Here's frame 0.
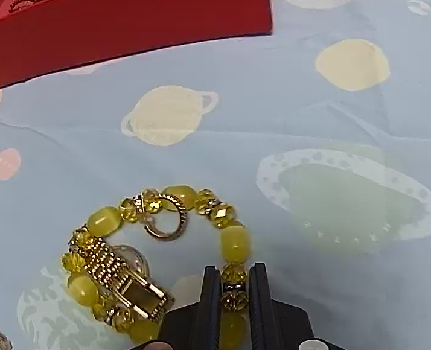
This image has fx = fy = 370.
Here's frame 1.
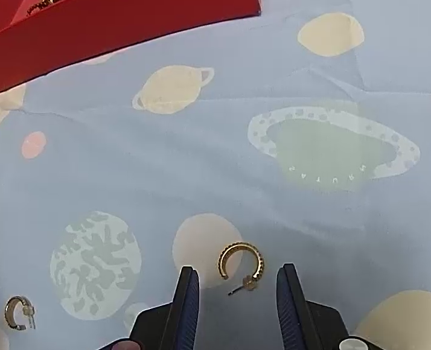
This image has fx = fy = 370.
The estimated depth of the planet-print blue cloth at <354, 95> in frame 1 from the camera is 15.9 cm.
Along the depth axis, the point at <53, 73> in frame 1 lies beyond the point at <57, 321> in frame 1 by 8.4 cm.
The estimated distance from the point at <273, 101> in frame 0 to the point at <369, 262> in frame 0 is 7.9 cm.
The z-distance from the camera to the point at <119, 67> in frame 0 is 19.1 cm.
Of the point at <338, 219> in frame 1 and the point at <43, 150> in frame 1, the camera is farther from the point at <43, 150> in frame 1.
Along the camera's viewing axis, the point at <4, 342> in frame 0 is 13.2 cm out.
